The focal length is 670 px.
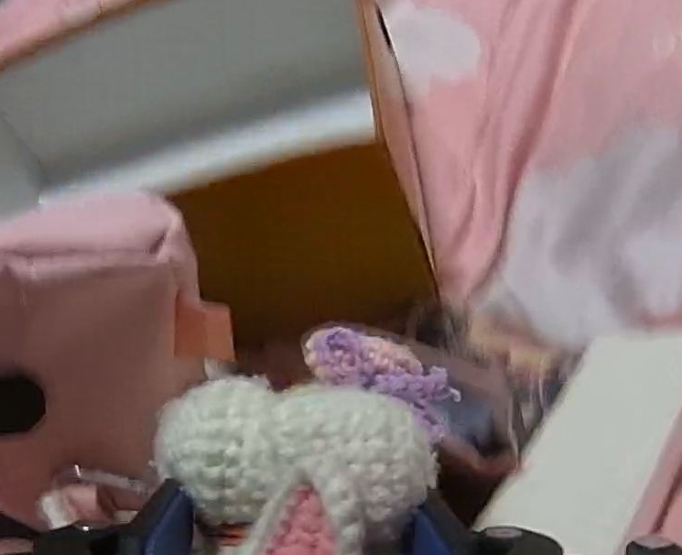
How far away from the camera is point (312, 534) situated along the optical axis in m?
0.116

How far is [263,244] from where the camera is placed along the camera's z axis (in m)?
0.307

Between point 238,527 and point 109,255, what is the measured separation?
0.288ft

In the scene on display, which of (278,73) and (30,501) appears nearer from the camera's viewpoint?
(30,501)

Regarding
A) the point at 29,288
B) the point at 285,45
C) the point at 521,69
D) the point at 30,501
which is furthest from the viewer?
the point at 285,45

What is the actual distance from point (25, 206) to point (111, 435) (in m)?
0.350

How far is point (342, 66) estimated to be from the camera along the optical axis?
475 millimetres

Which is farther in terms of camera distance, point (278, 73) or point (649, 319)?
point (278, 73)

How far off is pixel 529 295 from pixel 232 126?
10.15 inches

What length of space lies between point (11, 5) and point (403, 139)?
774 mm

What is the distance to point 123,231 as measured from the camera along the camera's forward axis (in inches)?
7.10

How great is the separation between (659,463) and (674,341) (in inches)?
2.61

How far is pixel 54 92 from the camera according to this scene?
0.474 meters

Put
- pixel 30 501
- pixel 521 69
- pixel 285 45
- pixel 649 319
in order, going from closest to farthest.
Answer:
pixel 30 501 → pixel 649 319 → pixel 521 69 → pixel 285 45

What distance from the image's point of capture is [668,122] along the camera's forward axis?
296 mm

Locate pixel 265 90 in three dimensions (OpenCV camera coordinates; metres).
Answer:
(-0.054, -0.138, 0.488)

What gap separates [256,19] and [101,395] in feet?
1.064

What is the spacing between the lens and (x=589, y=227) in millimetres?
328

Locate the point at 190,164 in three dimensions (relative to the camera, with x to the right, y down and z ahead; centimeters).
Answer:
(-10.6, -8.2, 47.8)

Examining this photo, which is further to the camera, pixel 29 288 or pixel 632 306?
pixel 632 306

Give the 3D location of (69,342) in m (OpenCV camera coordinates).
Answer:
(-0.078, 0.018, 0.185)

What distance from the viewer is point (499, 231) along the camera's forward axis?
36.0 cm

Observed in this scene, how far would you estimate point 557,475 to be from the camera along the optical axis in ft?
0.745
